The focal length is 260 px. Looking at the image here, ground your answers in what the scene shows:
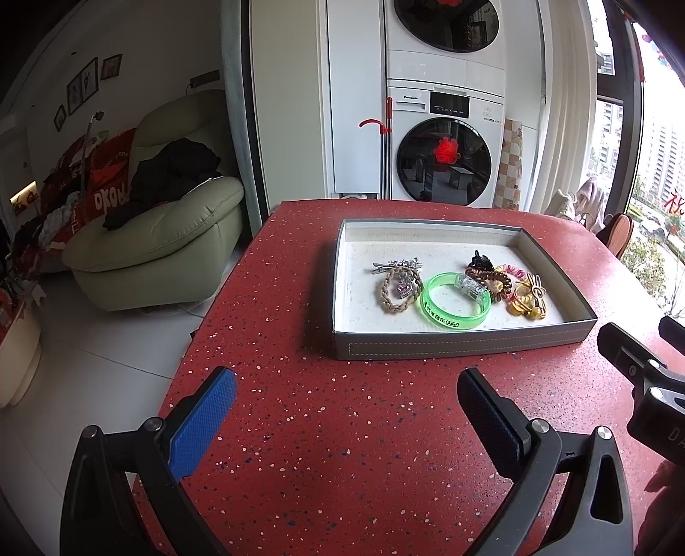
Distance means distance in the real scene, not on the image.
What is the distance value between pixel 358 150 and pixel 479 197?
67.7 cm

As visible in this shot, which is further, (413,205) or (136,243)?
(136,243)

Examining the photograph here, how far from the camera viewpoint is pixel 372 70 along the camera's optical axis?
887 millimetres

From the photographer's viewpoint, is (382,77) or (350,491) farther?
(382,77)

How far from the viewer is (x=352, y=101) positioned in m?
1.00

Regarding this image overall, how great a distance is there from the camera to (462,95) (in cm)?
88.3

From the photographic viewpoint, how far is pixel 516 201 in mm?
1214

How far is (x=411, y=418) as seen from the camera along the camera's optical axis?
0.587ft

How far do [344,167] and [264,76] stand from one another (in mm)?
627

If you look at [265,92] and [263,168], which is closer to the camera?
[265,92]

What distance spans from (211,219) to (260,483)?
32.43 inches

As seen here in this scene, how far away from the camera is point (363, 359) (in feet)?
0.73

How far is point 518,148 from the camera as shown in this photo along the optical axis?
3.413 ft

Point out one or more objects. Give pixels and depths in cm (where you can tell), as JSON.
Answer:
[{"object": "green bangle", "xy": [455, 307]}, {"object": "silver clip", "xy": [392, 264], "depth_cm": 31.3}, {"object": "brown coil hair tie", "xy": [488, 278]}, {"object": "red speckled table", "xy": [343, 449], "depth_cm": 16.3}, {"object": "grey tray", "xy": [454, 344], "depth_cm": 20.6}, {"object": "pale green armchair", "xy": [163, 240], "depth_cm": 75.4}]

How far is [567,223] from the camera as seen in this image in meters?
0.46

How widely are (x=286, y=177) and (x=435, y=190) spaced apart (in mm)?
741

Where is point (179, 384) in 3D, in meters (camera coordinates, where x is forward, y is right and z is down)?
(0.204, -0.157, 0.087)

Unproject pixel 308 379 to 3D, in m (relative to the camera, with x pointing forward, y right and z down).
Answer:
(0.212, -0.030, 0.072)
